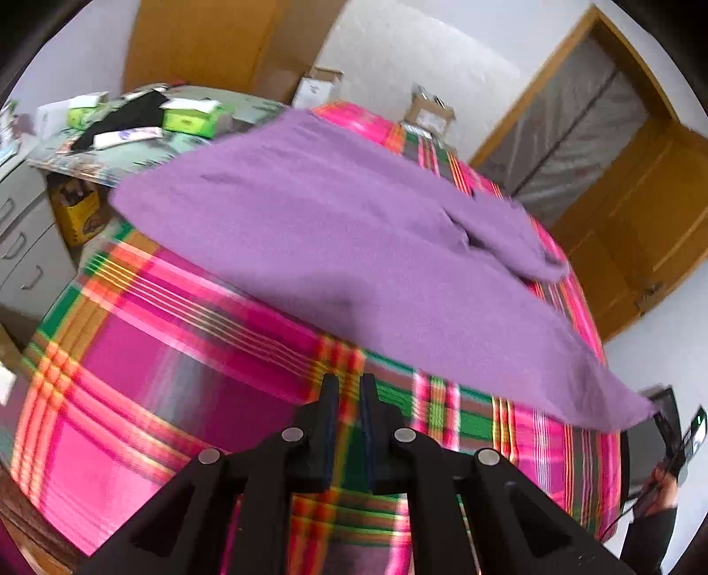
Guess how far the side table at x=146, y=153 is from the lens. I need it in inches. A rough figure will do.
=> 13 in
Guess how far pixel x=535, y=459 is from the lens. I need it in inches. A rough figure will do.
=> 7 in
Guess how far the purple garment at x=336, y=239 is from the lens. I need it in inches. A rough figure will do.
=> 7 in
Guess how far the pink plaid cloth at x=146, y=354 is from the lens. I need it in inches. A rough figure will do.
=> 4 in
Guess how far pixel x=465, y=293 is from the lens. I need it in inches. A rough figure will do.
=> 8 in
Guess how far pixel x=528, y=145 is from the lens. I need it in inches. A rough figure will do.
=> 46 in
